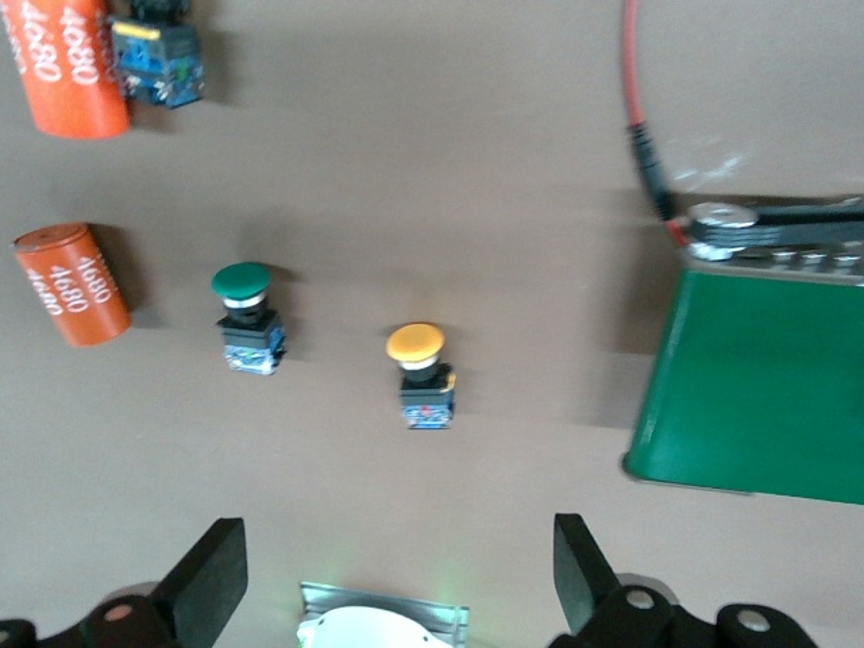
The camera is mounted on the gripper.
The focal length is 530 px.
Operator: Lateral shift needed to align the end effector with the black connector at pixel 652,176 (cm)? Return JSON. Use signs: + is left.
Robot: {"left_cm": -13.4}
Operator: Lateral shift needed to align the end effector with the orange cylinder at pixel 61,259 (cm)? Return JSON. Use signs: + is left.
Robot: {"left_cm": 24.3}
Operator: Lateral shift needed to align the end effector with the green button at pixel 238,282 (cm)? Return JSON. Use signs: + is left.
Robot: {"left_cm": 12.4}
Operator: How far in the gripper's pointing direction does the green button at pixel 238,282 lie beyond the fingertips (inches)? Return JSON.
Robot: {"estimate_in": 7.8}
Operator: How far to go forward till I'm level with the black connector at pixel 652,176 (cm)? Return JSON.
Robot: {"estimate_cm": 14.7}
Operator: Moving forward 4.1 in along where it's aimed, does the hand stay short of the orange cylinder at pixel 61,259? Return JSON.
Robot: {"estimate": true}
